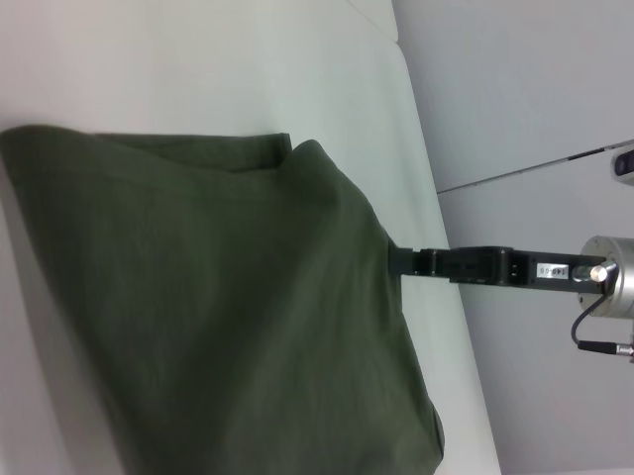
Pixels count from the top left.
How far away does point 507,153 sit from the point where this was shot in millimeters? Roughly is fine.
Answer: 754 mm
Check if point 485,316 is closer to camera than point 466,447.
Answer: No
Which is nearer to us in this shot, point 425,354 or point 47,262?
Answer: Point 47,262
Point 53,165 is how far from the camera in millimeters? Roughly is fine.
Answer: 232 mm
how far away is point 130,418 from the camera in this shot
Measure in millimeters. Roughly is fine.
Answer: 228 mm
